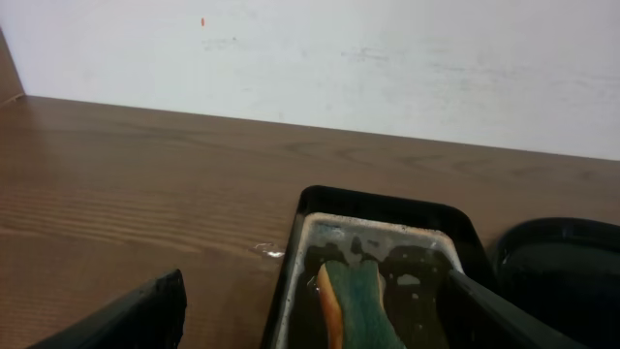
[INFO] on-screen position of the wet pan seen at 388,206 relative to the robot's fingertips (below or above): above
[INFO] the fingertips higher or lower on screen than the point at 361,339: higher
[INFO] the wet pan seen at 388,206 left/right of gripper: right
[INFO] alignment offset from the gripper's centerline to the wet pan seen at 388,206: right 3.4in / down 4.6in
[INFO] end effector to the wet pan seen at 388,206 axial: 9.3in
